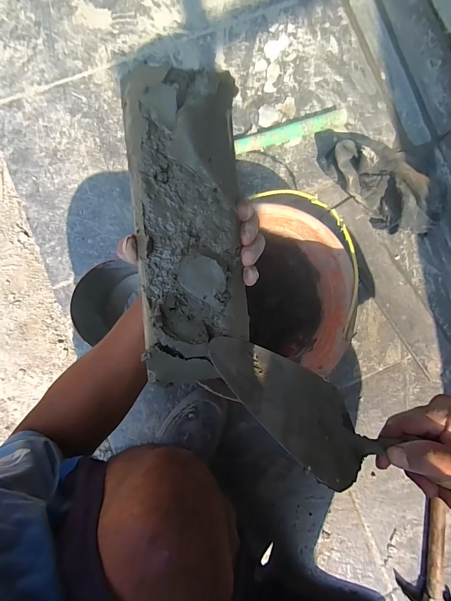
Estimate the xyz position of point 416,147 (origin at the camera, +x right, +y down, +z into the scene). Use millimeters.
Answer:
(410, -328, 661)

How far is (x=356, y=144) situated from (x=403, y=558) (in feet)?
2.664

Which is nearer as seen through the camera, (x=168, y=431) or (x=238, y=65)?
(x=168, y=431)

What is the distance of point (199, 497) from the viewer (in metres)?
0.207

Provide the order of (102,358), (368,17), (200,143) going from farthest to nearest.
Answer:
1. (368,17)
2. (102,358)
3. (200,143)

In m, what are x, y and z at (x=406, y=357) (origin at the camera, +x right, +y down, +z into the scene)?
(0.370, 0.117, 0.628)

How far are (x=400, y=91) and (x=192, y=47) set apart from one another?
46.6 cm

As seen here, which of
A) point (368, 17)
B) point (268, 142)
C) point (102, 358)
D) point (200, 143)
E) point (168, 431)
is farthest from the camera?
point (368, 17)

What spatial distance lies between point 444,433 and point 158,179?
0.964ft

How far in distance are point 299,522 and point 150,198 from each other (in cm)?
66.8

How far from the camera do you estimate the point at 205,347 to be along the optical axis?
227 millimetres

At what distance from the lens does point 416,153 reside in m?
0.662

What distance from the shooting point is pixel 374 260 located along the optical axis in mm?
632

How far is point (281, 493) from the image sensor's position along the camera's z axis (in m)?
0.604

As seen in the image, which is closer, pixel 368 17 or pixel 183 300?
pixel 183 300

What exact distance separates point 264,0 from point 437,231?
0.634 m

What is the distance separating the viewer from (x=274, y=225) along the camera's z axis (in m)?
0.483

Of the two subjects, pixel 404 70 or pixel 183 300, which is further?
pixel 404 70

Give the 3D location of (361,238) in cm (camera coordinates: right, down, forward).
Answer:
(28.1, -12.7, 63.5)

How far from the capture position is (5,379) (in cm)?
65.7

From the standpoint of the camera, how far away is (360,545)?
606 mm

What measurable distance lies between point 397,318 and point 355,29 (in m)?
0.647

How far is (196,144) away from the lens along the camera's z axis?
0.693 feet
